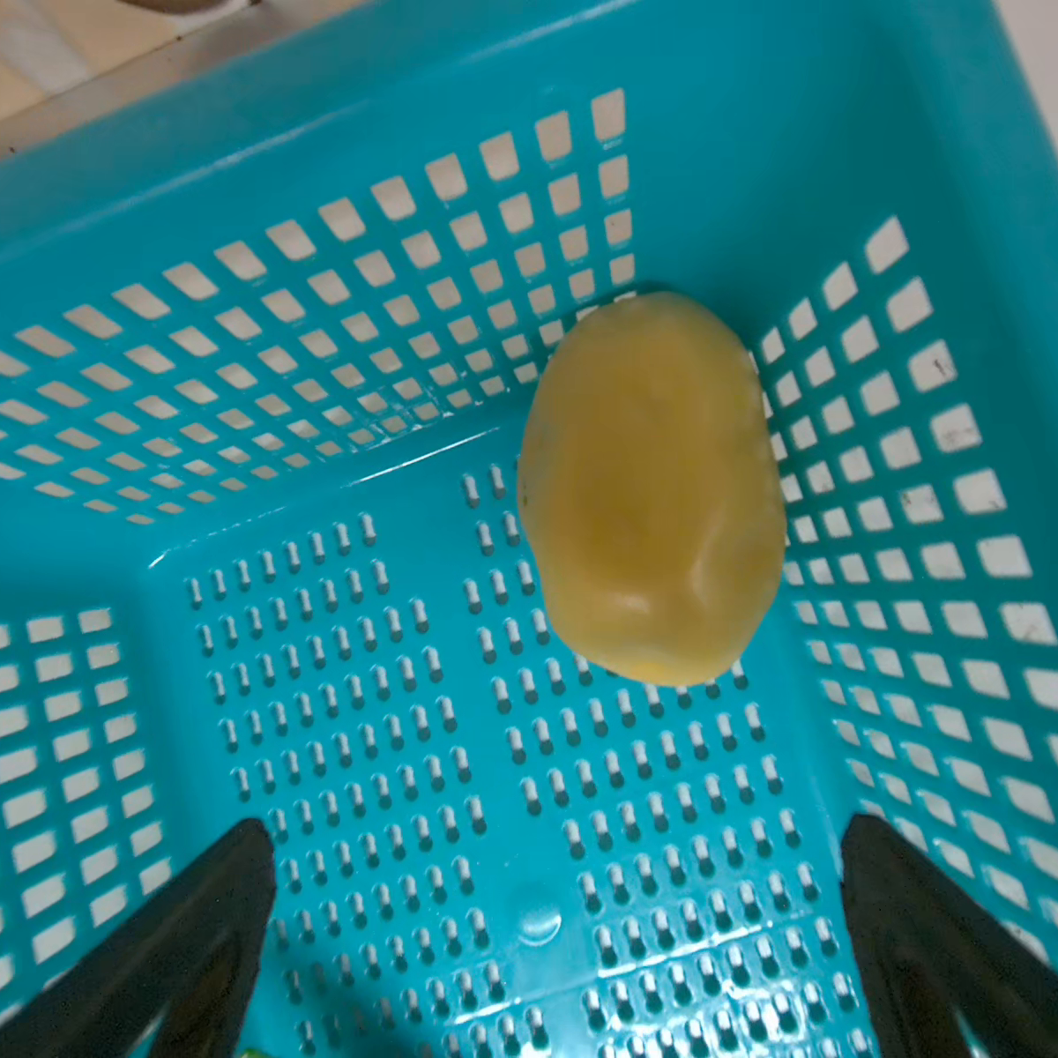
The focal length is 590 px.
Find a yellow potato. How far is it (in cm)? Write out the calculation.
Pixel: (651, 501)
Edges: (523, 519), (775, 468)
Size in pixels = √((775 − 523)² + (519 − 468)²) = 257 px
True size ≈ 6.3 cm
Distance = focal length × true size ÷ size in pixels = 590 × 6.3 ÷ 257 = 14.5 cm
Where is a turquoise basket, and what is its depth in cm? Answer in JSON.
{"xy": [110, 560], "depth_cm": 18.6}
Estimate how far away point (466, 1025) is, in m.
0.18
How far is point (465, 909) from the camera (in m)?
0.18
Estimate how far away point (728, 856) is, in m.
0.18
